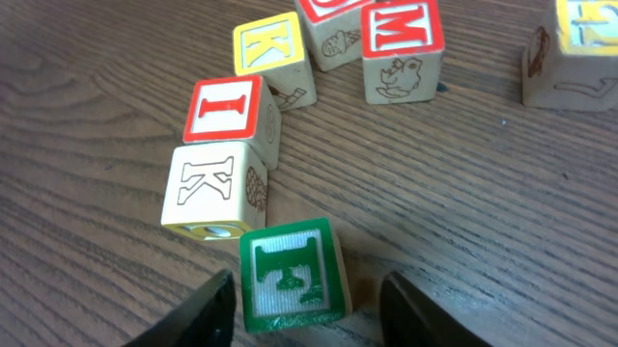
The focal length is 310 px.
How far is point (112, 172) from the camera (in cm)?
16.0
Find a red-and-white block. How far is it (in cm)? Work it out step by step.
Pixel: (400, 23)
Opposite edges: (363, 53), (443, 49)
Span in the image = √((443 - 363)² + (53 - 49)²) = 80 px
Physical span ≈ 2.9 cm
Distance from the camera = focal length · physical span / span in the image = 310 · 2.9 / 80 = 11.2 cm
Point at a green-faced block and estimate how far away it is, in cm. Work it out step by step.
Pixel: (293, 270)
Opposite edges: (284, 225), (299, 325)
Span in the image = √((299 - 284)² + (325 - 225)²) = 101 px
Physical span ≈ 2.9 cm
Distance from the camera = focal length · physical span / span in the image = 310 · 2.9 / 101 = 8.9 cm
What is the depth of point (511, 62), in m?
0.14
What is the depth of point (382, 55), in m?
0.12
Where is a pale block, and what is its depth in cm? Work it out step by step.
Pixel: (217, 181)
Opposite edges: (166, 190), (266, 190)
Span in the image = 266 - 166 = 100 px
Physical span ≈ 3.7 cm
Distance from the camera = focal length · physical span / span in the image = 310 · 3.7 / 100 = 11.5 cm
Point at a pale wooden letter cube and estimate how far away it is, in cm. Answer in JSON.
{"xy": [570, 62], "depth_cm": 10.7}
